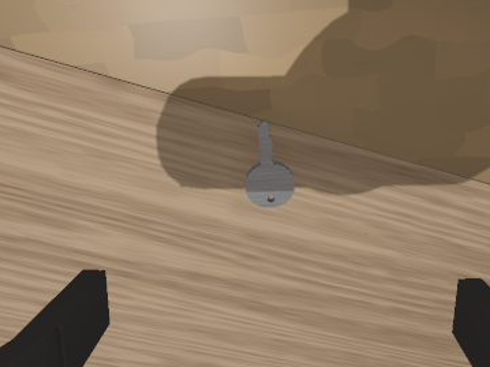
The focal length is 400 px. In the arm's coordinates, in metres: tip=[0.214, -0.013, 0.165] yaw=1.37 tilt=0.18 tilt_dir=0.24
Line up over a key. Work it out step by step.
Key: at (269, 175)
Going straight down, the gripper lands at: (268, 170)
Offset right in the image ≈ 0.001 m
Offset up in the image ≈ -0.003 m
Image right, in the arm's axes = (cos(yaw), sin(yaw)) = (cos(1.37), sin(1.37)) = (0.199, 0.980)
Image up, in the arm's axes = (-sin(yaw), cos(yaw)) = (-0.980, 0.199)
Move = offset right × image right + offset up × image up = 0.001 × (0.199, 0.980) + (-0.003) × (-0.980, 0.199) = (0.003, 0.000) m
Target = tip + move = (0.214, -0.013) + (0.003, 0.000) = (0.217, -0.013) m
Distance to move = √(0.003² + 0.000²) = 0.003 m
Lined up before moving (within 0.02 m)? 0.003 < 0.02, so yes
